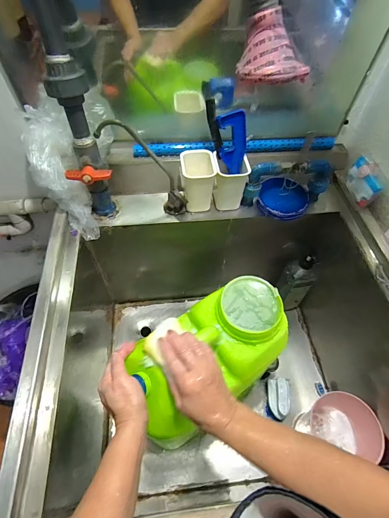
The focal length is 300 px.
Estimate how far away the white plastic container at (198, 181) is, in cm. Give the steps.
Opposite edges: (197, 149), (201, 212)
True size ≈ 14.2 cm
Apparent size = √((201 − 197)² + (212 − 149)²) = 63 px
Depth = focal length × true size ÷ apparent size = 300 × 14.2 ÷ 63 = 67.6 cm
